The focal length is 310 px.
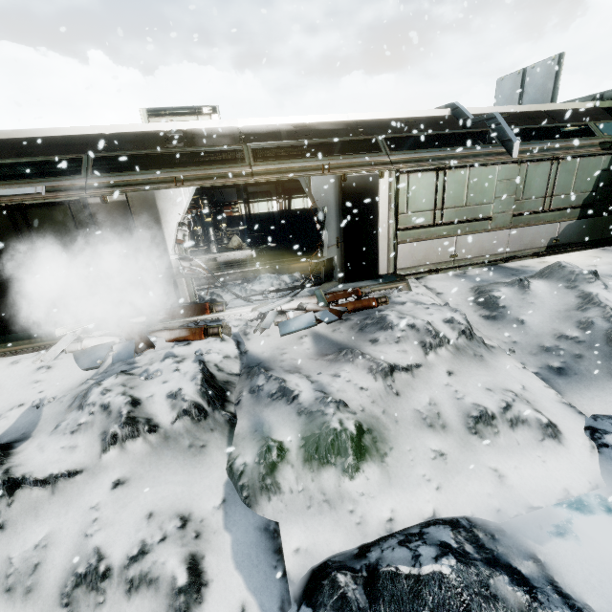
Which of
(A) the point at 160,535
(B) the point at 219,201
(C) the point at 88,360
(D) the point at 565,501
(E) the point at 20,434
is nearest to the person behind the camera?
(A) the point at 160,535

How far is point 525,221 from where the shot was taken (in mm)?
9016

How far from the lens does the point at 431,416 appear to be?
442 cm

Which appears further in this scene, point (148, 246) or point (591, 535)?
point (148, 246)

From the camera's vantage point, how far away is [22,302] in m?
6.70

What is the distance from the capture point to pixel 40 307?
6.82 m

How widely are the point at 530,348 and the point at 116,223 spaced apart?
29.5 ft

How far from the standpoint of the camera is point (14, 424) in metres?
4.56

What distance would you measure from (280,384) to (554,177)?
386 inches

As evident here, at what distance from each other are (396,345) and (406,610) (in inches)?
134

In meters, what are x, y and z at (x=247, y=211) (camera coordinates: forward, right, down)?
(15.10, -2.90, -4.65)

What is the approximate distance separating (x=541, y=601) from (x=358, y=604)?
162 centimetres

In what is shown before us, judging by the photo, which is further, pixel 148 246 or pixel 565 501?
pixel 148 246

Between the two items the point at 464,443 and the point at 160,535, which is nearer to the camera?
the point at 160,535

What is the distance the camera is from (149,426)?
4004mm

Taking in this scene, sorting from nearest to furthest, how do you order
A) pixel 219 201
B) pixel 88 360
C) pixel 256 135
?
pixel 88 360
pixel 256 135
pixel 219 201

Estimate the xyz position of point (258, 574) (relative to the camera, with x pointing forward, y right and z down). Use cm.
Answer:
(311, -48, 272)

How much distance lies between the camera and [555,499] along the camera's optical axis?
146 inches

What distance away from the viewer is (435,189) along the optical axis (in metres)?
8.02

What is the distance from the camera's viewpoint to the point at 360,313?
677cm

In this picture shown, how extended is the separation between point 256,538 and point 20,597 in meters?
2.19

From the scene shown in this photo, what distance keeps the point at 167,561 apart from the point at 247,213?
14.1m

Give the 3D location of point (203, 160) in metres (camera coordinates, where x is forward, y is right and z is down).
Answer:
(11.42, -3.84, -5.44)
